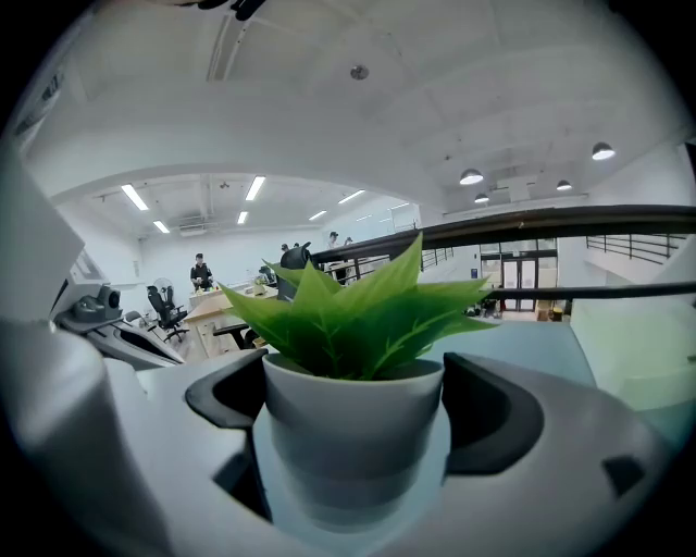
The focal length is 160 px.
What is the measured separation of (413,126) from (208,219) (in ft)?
22.29

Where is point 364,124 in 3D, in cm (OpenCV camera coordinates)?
(21.6, -291.0, 251.2)

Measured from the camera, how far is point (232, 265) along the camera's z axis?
218.25 inches

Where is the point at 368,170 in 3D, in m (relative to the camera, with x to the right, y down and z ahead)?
(0.270, -1.957, 2.762)

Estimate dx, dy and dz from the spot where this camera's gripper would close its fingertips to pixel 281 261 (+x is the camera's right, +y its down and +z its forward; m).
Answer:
(-0.510, -0.145, 1.002)

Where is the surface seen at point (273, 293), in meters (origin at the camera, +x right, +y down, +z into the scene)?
(-0.711, 0.165, 1.361)

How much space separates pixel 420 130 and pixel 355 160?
73.56 inches

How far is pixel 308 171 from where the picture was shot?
202.5cm

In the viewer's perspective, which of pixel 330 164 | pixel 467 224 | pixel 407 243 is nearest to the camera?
pixel 467 224

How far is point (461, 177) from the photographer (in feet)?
8.96

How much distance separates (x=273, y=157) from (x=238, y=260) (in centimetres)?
547.5

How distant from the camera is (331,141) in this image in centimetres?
215.3

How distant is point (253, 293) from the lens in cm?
136.8

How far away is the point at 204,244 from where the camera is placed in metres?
4.76

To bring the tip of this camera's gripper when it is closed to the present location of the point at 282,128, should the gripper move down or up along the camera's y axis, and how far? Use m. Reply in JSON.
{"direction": "up", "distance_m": 1.954}

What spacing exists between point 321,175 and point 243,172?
1078 mm

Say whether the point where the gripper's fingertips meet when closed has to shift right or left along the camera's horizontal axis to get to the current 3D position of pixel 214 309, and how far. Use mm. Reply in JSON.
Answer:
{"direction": "left", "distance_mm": 1014}

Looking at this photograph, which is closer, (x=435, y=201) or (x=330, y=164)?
(x=330, y=164)

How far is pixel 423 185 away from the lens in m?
4.30

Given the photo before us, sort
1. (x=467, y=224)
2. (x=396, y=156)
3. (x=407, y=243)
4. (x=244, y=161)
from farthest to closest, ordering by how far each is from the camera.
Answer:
1. (x=396, y=156)
2. (x=244, y=161)
3. (x=407, y=243)
4. (x=467, y=224)

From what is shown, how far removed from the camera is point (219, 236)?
200.15 inches

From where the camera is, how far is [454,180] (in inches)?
186.36

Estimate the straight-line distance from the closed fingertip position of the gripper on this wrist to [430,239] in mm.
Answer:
520

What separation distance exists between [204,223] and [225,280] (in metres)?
2.24

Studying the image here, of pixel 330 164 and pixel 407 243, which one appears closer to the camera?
pixel 407 243

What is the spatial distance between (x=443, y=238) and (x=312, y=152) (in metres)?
2.39

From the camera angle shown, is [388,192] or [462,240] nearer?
[462,240]
